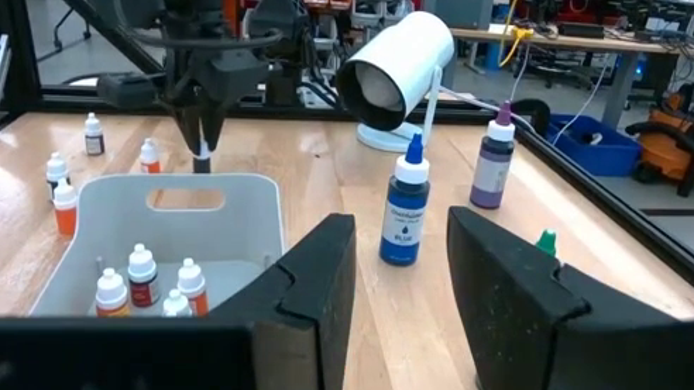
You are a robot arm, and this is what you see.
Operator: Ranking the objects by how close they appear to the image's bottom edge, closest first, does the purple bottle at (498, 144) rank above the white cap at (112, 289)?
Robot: no
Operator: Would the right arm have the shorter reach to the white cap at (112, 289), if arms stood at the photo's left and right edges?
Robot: no
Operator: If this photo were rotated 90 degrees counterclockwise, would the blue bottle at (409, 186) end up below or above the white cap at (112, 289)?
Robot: above
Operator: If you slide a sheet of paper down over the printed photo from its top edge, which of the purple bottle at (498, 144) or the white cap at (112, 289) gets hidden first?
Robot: the purple bottle
